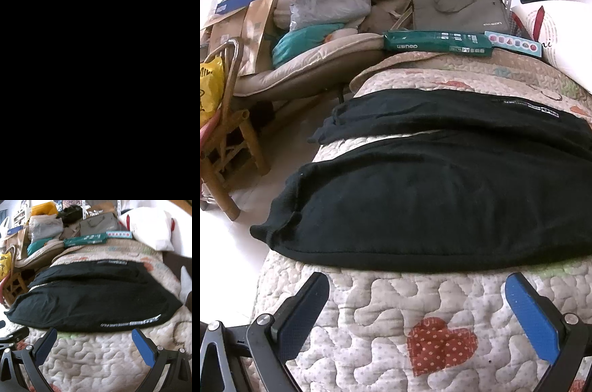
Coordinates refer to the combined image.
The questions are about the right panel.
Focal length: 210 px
Q: What's the depth of the black pants at (452,204) in this frame, in centimetres?
A: approximately 17.8 centimetres
Q: Determine whether the quilt at (385,323) or the spot at (533,155) is closer to the camera.
A: the quilt at (385,323)
Q: Looking at this photo, is the spot at (284,151) farther from the camera than the spot at (305,347)? Reply YES or NO.
A: YES
Q: Estimate the camera's range to the spot at (246,181). (Unit: centimetres)
A: approximately 77.3 centimetres
Q: How far does the spot at (280,216) lie from the point of view of this shot, in centimetres?
A: approximately 19.3 centimetres
